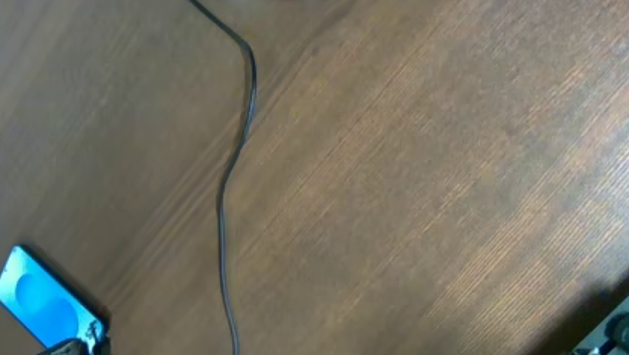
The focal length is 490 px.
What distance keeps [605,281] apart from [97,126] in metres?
0.510

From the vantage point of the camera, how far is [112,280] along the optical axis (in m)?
0.525

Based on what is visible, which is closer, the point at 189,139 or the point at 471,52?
the point at 471,52

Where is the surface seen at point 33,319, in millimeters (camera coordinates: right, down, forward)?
(-316, 160, 555)

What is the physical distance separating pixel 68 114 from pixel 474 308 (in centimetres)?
47.4

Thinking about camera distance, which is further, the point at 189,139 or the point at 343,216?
the point at 189,139

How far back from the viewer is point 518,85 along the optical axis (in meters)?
0.385

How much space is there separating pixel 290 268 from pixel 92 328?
23.8cm

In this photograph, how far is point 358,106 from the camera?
1.423 ft

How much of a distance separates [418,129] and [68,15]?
42.2 cm

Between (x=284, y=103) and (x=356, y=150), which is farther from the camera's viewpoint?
(x=284, y=103)

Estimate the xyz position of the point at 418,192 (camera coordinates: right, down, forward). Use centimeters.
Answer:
(8.8, 1.3, 41.0)

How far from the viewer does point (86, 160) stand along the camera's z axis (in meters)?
0.546

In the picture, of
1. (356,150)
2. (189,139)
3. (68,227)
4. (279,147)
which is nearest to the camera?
(356,150)

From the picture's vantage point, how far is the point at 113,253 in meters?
0.526

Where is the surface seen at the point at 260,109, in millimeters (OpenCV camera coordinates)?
(-51, -64, 469)

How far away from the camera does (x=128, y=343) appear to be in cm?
51.3

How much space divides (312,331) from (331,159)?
6.13 inches

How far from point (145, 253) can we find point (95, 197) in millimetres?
89

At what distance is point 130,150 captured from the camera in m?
0.525

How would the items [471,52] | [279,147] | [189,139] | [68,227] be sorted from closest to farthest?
[471,52], [279,147], [189,139], [68,227]

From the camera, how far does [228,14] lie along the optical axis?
1.601 feet

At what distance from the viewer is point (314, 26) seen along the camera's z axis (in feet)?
1.485
